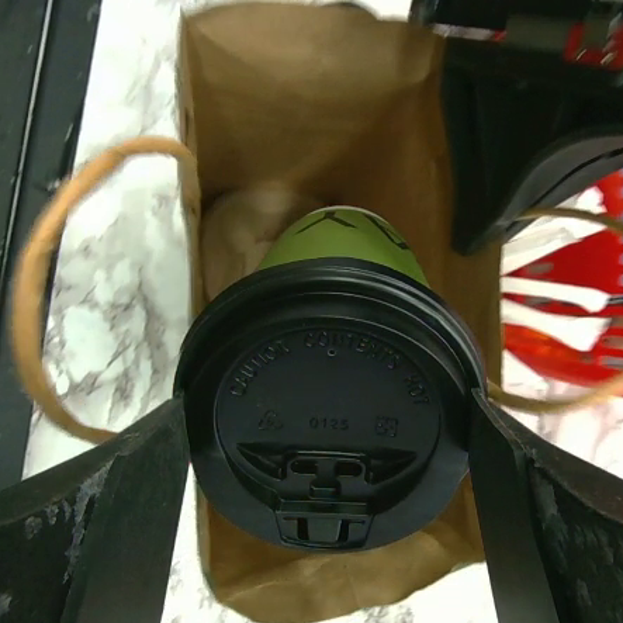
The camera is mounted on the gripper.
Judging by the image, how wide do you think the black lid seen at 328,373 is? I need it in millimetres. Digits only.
77
